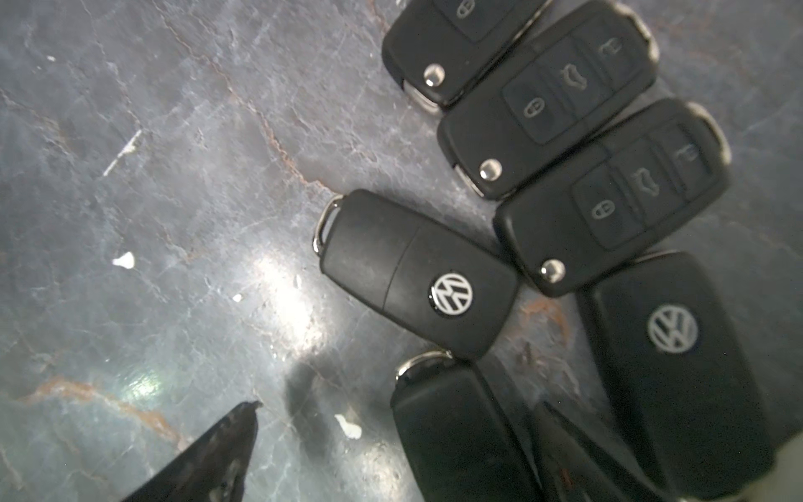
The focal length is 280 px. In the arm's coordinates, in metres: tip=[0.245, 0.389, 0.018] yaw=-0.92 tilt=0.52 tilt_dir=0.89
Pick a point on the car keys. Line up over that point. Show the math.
Car keys: pixel (417, 278)
Where the gripper would land: (394, 409)
Gap right in the image ≈ 0.009 m
Gap up in the image ≈ 0.043 m
Image right, in the arm's axes = (cos(yaw), sin(yaw)) = (cos(-0.92), sin(-0.92)) = (0.606, -0.796)
Image up, in the arm's axes = (-sin(yaw), cos(yaw)) = (0.796, 0.606)
Move = gap right × image right + gap up × image up = 0.009 × (0.606, -0.796) + 0.043 × (0.796, 0.606) = (0.040, 0.019) m
New position = tip + move = (0.245, 0.389) + (0.040, 0.019) = (0.285, 0.408) m
Length of the move = √(0.040² + 0.019²) = 0.044 m
Already lined up (within 0.02 m)? 0.044 ≥ 0.02, so no
